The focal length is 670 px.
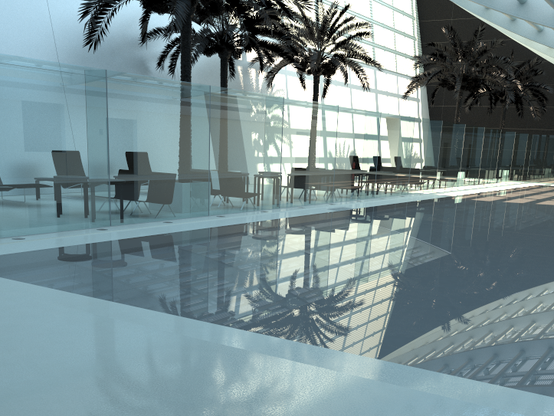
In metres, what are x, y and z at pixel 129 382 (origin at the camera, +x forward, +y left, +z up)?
(4.34, 0.98, -1.15)

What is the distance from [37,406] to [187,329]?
79.0 inches

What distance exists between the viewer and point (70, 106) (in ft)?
37.3

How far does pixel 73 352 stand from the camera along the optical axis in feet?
16.2

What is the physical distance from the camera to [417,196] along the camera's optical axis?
2387 centimetres

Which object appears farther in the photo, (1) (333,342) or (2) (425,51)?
(2) (425,51)

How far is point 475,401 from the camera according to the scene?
4275 millimetres

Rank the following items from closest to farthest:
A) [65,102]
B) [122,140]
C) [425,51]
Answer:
[65,102], [122,140], [425,51]

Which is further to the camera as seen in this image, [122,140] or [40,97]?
[122,140]

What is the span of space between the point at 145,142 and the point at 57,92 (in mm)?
2122

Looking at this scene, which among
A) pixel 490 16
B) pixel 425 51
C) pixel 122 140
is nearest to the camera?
pixel 122 140

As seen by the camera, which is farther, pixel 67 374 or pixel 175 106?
pixel 175 106

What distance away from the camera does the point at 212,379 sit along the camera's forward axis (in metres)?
4.45

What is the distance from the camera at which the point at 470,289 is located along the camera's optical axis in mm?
8141

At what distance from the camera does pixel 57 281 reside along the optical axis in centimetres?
762

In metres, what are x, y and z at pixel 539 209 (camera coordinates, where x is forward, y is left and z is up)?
(20.79, -8.05, -0.06)

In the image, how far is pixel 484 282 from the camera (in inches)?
340

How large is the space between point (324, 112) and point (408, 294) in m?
11.4

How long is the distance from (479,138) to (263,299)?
2547cm

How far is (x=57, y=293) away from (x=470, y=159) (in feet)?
83.6

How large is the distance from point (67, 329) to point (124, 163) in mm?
7176

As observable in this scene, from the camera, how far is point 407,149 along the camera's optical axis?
23657 mm

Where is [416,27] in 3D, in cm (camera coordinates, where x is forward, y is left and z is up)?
(4353, -853, 1081)
